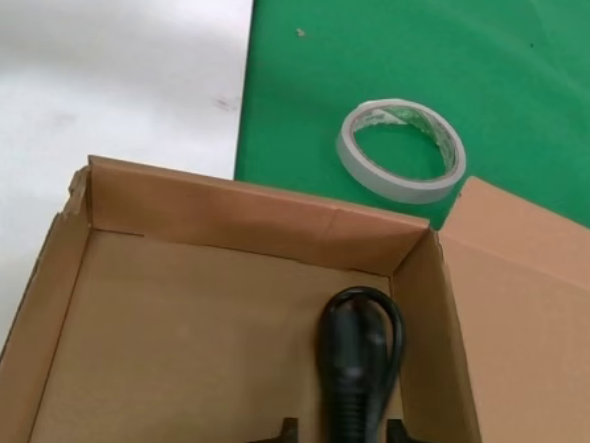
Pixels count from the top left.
- Give me the depth of the surface at x=151, y=303. Report lengths in cm.
- About 26.3 centimeters.
- Give me the depth of the surface at x=410, y=353. Report lengths in cm.
- About 27.0 centimeters.
- Give me the depth of the surface at x=491, y=202. Report lengths in cm.
- About 30.9 centimeters.
- Give me the depth of the surface at x=132, y=234. Report lengths in cm.
- About 28.3 centimeters.
- Give me the depth of the surface at x=393, y=345. Report lengths in cm.
- About 26.3 centimeters.
- Give me the depth of the surface at x=118, y=286. Report lengths in cm.
- About 26.3 centimeters.
- Depth of the surface at x=185, y=60 from the viewer? Report lengths in cm.
- That's 39.1 centimeters.
- Tell me the distance between the surface at x=491, y=202 and the surface at x=393, y=345. Report lengths in cm.
- Approximately 11.1 centimeters.
